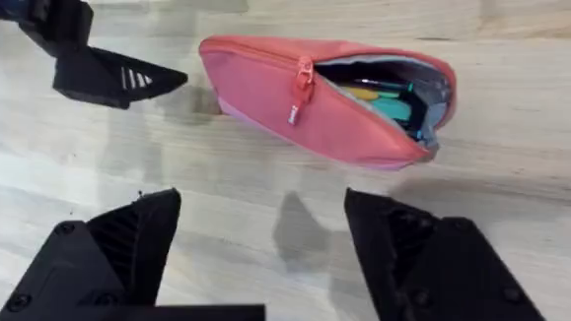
dist the table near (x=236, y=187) to the pink bag near (x=265, y=84) (cm)? A rough figure will do. Spell it out.
Answer: thirteen centimetres
Please report the distance between the lens and the pink bag. [cm] A rough figure will do. Spell it out.
Answer: thirty-one centimetres
will need to grip the pink bag, how wide is it
[cm] A rough figure will do. Spell it out.
Answer: ten centimetres
Please estimate how far the orange pen near (x=371, y=94) lies from the dark pen near (x=416, y=109). [cm] A rough figure will do. Spell it out.
Answer: four centimetres
